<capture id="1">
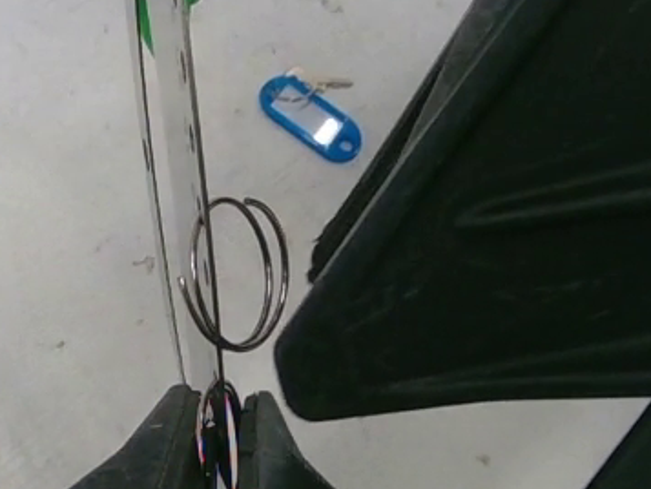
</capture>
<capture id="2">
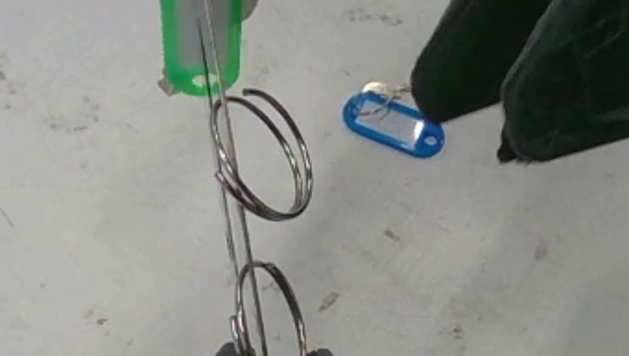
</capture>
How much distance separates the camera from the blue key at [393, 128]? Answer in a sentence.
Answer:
I'd estimate 377 millimetres.
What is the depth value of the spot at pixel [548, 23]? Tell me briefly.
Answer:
Looks like 118 millimetres.
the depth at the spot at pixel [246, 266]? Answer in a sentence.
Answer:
It's 324 millimetres away.
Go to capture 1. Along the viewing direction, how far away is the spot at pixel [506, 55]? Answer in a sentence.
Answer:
It's 91 millimetres away.
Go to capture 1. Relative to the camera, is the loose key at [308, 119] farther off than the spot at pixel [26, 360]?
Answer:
yep
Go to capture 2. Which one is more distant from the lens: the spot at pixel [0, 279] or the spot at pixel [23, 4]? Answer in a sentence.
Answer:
My answer is the spot at pixel [23, 4].
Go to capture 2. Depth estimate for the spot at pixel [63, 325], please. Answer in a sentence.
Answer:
Its depth is about 316 millimetres.
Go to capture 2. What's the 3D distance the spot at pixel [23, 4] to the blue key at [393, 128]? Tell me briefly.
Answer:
Just about 193 millimetres.
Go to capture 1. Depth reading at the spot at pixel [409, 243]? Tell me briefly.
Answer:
Estimated at 102 millimetres.
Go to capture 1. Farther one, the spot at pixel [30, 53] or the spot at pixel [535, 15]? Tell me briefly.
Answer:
Farther: the spot at pixel [30, 53]
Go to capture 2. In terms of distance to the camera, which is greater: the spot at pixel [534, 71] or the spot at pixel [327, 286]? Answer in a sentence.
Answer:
The more distant is the spot at pixel [327, 286].
